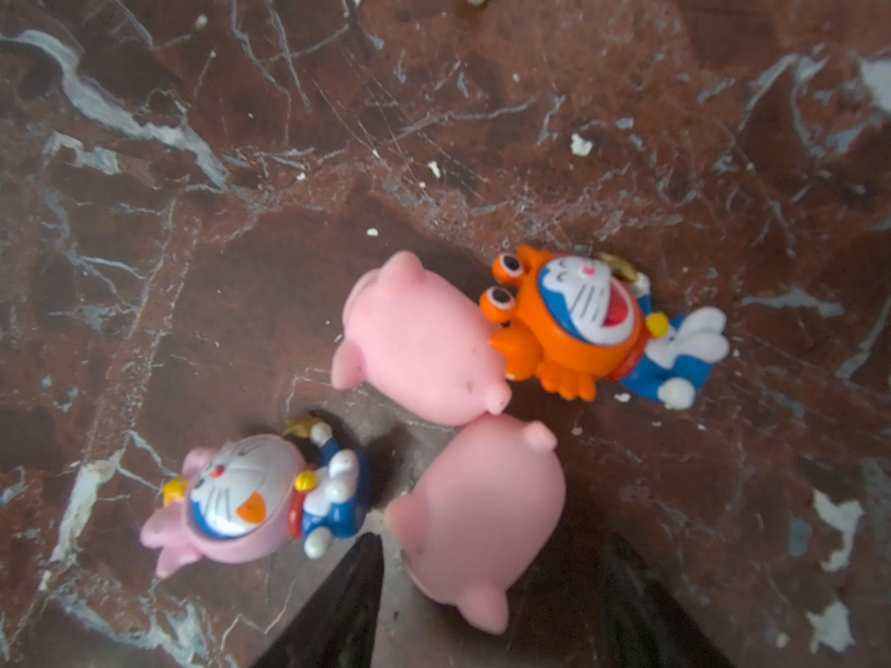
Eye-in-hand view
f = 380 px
If the screen darkens row by row starting at the top, which of the pink figurine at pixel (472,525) or the pink pig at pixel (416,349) goes dark first?
a) the pink figurine b) the pink pig
-> b
If you spun the picture half a turn, which of the pink figurine or the pink pig would sit higher in the frame?
a) the pink figurine b) the pink pig
-> a
